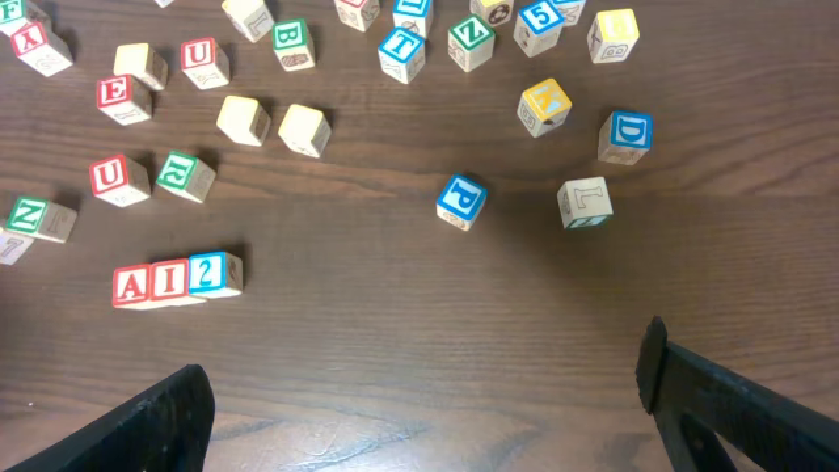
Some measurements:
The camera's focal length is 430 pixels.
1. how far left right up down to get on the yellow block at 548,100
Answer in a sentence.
10.5 centimeters to the right and 2.7 centimeters up should do it.
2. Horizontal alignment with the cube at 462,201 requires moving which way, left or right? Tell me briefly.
right
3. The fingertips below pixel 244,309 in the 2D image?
Yes.
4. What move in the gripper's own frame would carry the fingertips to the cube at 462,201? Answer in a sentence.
Measured from the fingertips in the gripper frame, the cube at 462,201 lies 3.4 centimeters to the right, 4.1 centimeters down and 23.4 centimeters forward.
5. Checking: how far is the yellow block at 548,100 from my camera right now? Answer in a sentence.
Its depth is about 34.2 centimeters.
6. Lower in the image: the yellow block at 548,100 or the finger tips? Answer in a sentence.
The finger tips are lower in the image.
